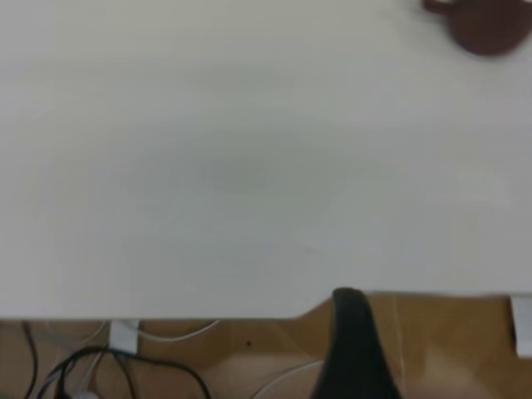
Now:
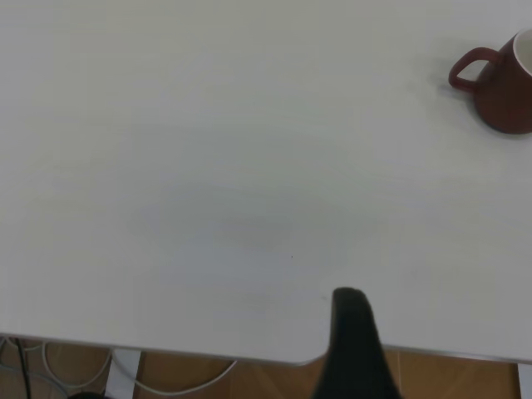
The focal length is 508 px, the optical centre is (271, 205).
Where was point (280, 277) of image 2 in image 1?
[260, 233]
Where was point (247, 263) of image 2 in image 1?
[225, 222]
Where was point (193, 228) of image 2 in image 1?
[165, 192]
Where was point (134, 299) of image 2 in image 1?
[112, 272]
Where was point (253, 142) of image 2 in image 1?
[219, 93]
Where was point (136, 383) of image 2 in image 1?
[139, 333]
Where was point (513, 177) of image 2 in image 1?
[493, 102]
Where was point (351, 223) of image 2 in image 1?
[328, 169]
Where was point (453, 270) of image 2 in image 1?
[436, 207]
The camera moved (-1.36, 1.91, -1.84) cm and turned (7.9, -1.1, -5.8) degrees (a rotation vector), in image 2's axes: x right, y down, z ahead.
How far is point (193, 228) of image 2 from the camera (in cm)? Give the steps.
Match in image 1: (165, 192)
Lens distortion: small
Corrected for the turn = (165, 192) rotated by (-7.9, 1.1, 5.8) degrees = (173, 252)
Disparity in y = 252 − 228 = 24 px
Pixels from centre = 252 − 205 = 47 px
Depth = (focal length × move down − pixels from centre × move ahead) / disparity = (508 × 1.91 − 47 × (-1.84)) / 24 = (970.28 − (-86.48)) / 24 = 1056.76 / 24 = 44.0 cm
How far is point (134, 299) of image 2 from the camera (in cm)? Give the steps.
Match in image 1: (112, 272)
Lens distortion: small
Corrected for the turn = (112, 272) rotated by (-7.9, 1.1, 5.8) degrees = (109, 328)
Disparity in y = 328 − 299 = 29 px
Pixels from centre = 328 − 205 = 123 px
Depth = (focal length × move down − pixels from centre × move ahead) / disparity = (508 × 1.91 − 123 × (-1.84)) / 29 = (970.28 − (-226.32)) / 29 = 1196.6 / 29 = 41.3 cm
